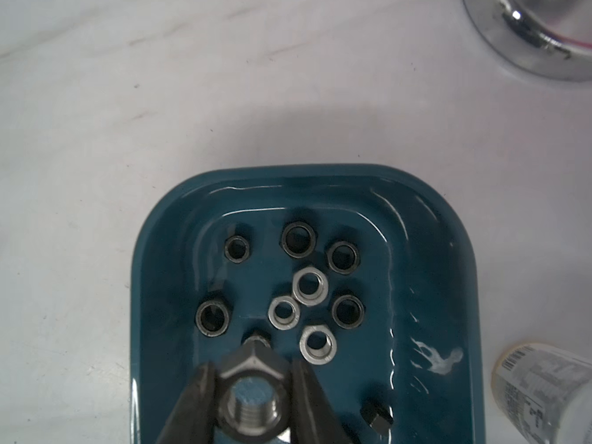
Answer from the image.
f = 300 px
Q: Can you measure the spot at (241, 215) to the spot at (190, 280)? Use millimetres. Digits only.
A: 55
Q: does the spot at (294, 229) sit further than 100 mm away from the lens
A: yes
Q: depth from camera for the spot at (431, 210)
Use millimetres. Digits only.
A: 156
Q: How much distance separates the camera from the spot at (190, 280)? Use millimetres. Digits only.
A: 200
